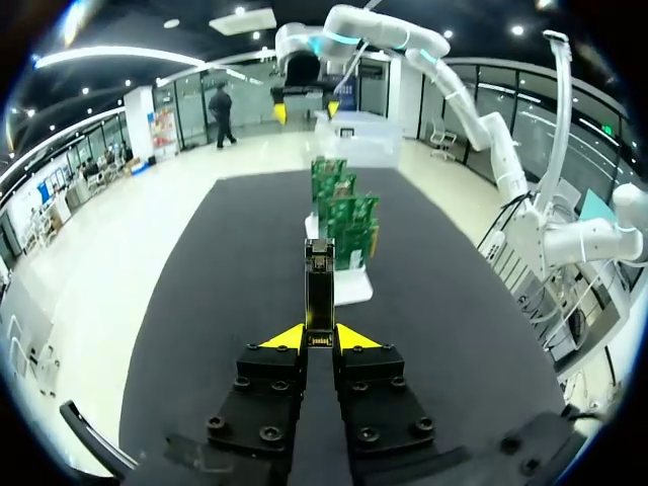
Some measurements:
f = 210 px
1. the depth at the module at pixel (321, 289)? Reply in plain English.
Relative to the camera, the module at pixel (321, 289) sits at a depth of 0.12 metres.
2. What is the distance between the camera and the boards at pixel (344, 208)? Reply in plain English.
From the look of it, the boards at pixel (344, 208) are 0.24 metres from the camera.
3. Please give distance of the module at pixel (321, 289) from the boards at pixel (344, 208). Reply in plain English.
The direct distance between the module at pixel (321, 289) and the boards at pixel (344, 208) works out to 0.15 metres.
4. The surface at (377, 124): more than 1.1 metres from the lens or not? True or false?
true
